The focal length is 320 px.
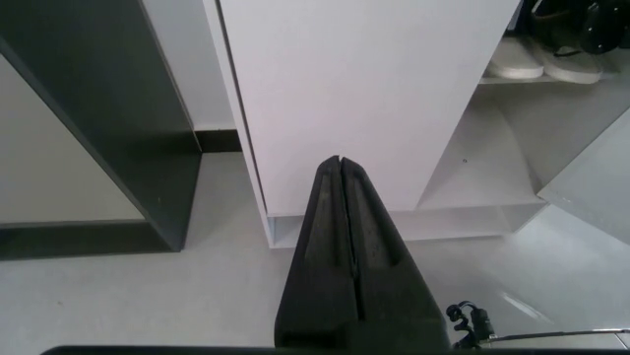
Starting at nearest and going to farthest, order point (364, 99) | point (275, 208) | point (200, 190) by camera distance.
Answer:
point (364, 99)
point (275, 208)
point (200, 190)

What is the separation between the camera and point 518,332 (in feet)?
1.88

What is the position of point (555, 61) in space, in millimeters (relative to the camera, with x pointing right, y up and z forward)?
(306, 154, 405)

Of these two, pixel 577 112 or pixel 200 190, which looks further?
pixel 200 190

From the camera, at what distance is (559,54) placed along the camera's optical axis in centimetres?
41.9

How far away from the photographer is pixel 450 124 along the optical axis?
387mm

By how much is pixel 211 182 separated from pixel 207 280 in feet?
0.77

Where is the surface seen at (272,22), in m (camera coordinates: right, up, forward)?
(-0.038, 0.140, 0.279)

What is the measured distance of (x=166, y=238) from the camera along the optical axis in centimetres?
59.3

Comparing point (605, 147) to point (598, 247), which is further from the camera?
point (598, 247)

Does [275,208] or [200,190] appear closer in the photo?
[275,208]

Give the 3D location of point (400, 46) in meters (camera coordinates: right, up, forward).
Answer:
(0.080, 0.128, 0.303)

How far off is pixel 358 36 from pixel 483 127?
0.47m

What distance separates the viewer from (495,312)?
0.59 m

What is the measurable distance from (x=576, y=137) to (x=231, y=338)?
644 mm

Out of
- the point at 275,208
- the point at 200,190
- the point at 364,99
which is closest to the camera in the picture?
the point at 364,99

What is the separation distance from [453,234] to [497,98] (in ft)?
0.99

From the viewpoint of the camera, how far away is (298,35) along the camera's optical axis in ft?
0.95

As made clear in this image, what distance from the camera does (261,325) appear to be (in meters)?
0.57

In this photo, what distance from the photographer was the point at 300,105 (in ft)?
1.17

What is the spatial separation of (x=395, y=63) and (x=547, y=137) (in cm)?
38.2

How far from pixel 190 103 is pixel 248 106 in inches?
15.87

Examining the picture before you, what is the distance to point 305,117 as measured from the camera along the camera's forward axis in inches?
14.59
